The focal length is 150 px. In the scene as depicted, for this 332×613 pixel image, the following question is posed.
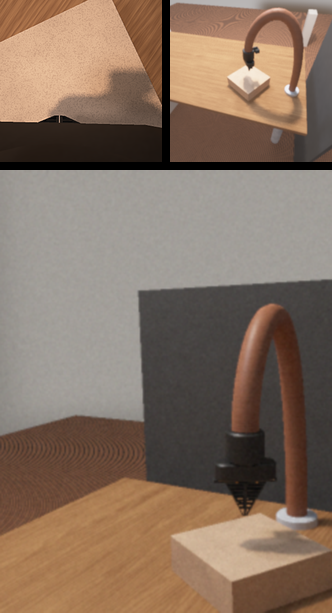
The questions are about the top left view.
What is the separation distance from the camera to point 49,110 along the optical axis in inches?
7.15

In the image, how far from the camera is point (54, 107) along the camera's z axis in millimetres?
182

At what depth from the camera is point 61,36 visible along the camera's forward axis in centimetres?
17.2

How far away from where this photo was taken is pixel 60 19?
17.0 centimetres

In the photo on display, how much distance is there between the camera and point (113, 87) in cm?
18.7

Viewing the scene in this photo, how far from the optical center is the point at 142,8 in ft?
0.82

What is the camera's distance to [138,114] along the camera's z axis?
194mm

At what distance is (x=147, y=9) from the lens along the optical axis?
252 millimetres
